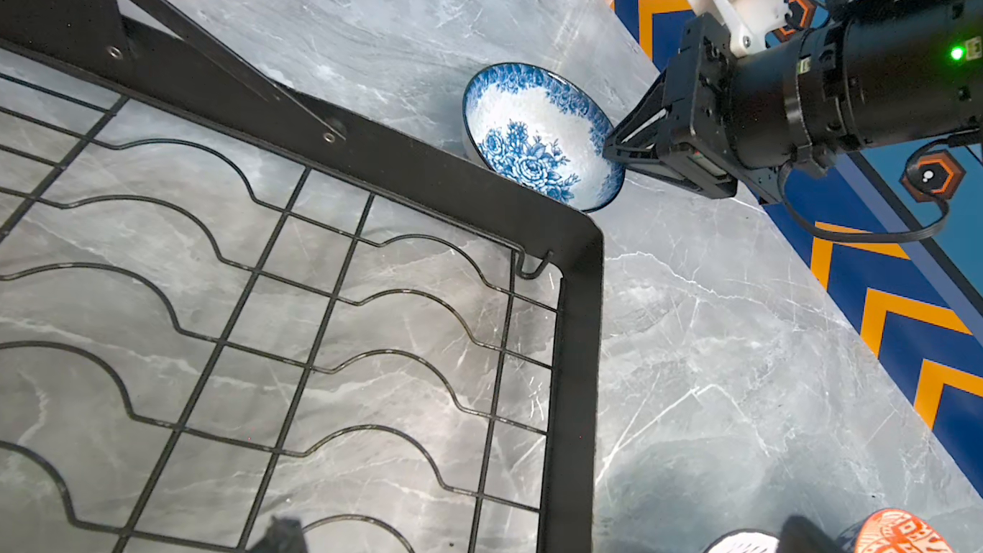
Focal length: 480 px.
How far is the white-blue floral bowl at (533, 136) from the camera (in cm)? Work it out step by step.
Physical size ≈ 12.4 cm
Opposite edges: (463, 93), (624, 170)
Apparent size = √((624 - 463)² + (170 - 93)²) = 178 px
Depth = focal length × physical size / apparent size = 480 × 12.4 / 178 = 33.4 cm
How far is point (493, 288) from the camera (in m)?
0.308
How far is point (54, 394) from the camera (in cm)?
19.5
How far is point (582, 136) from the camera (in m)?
0.365
